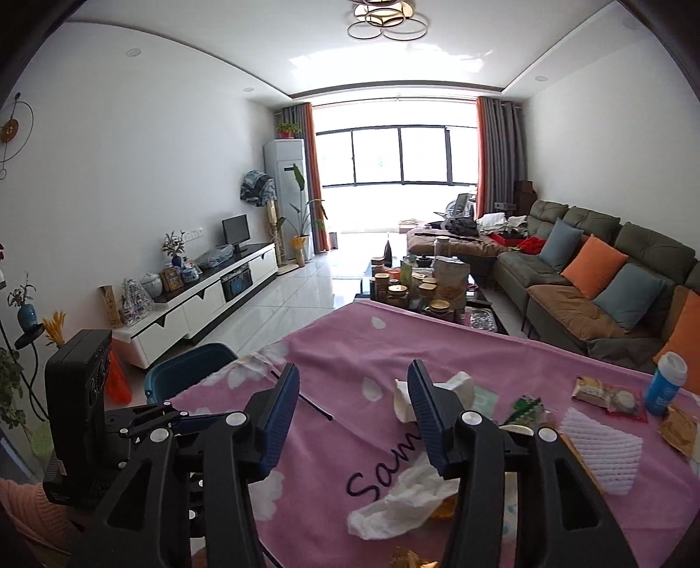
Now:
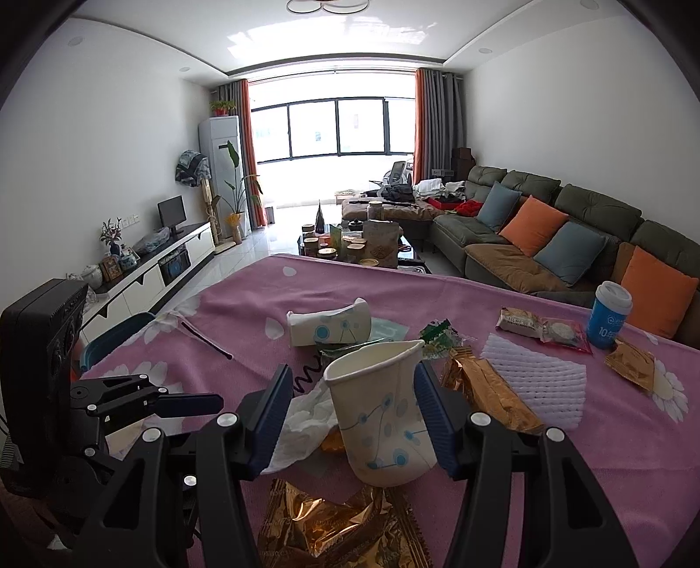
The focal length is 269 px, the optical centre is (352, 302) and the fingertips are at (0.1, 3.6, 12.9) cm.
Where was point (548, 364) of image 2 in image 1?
[614, 437]
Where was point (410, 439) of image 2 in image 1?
[511, 512]
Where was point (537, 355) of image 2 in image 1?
[605, 428]
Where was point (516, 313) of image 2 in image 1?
[589, 383]
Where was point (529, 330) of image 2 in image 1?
[599, 400]
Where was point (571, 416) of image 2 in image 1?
[624, 485]
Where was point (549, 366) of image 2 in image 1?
[614, 439]
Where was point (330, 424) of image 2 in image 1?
[441, 496]
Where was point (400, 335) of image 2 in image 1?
[492, 404]
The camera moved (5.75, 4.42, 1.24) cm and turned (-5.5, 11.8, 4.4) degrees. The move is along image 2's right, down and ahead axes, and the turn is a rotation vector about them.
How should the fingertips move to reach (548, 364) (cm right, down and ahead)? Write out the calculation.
Same point in image 1: (614, 437)
Lens distortion: too large to triangulate
Estimated depth ≈ 19.9 cm
Right of the camera ≈ 18.5 cm
Down from the camera ≈ 5.8 cm
From the fingertips = (right, down, depth) - fingertips = (18.5, 5.8, 19.9) - (0.1, 3.6, 12.9) = (18.4, 2.2, 7.0) cm
Would the fingertips close on that exact spot? no
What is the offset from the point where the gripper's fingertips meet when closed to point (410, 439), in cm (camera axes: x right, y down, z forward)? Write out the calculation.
Same point in image 1: (511, 512)
Lens distortion: too large to triangulate
Estimated depth ≈ 13.9 cm
Right of the camera ≈ 3.3 cm
Down from the camera ≈ 7.9 cm
From the fingertips = (right, down, depth) - fingertips = (3.3, 7.9, 13.9) - (0.1, 3.6, 12.9) = (3.2, 4.3, 1.0) cm
Would the fingertips close on that exact spot? no
